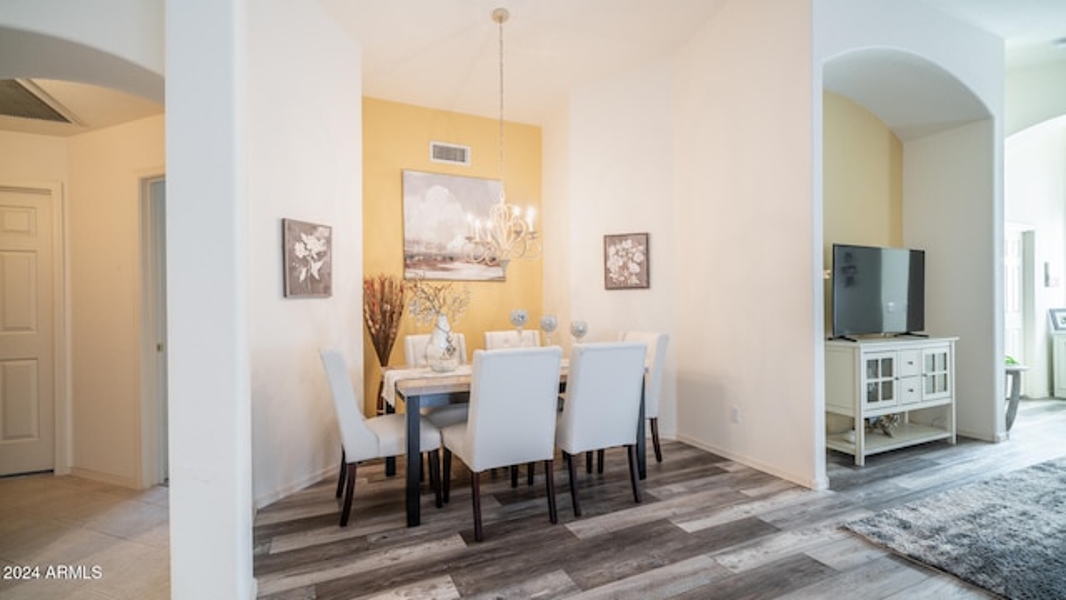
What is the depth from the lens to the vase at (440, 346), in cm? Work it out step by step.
Opposite edges: (439, 314), (451, 370)
Actual size parallel to the image plane ≈ 38.2 cm
Apparent size = √((451 − 439)² + (370 − 314)²) = 57 px
Focal length ≈ 470 px
Depth = focal length × actual size ÷ apparent size = 470 × 38.2 ÷ 57 = 315.0 cm
